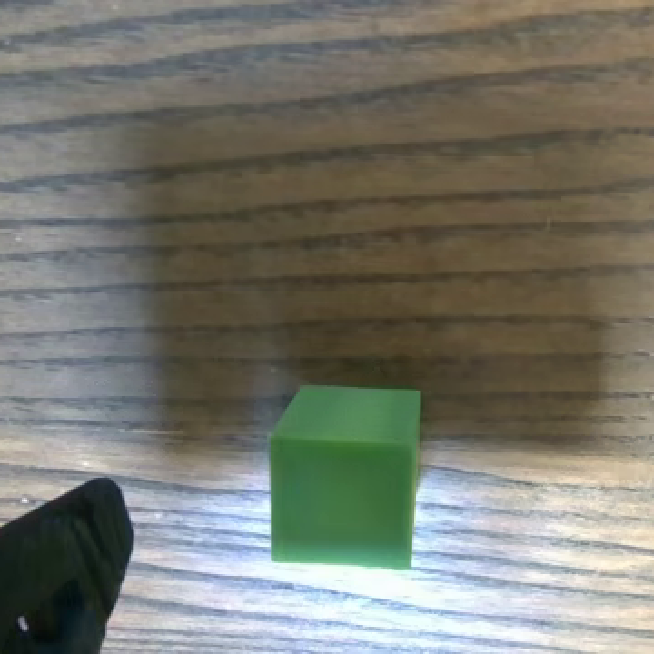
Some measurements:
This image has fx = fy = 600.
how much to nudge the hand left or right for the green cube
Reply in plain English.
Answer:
From here, 1.2 centimetres left.
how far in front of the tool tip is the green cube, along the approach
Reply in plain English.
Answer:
Looks like 1.0 centimetres.
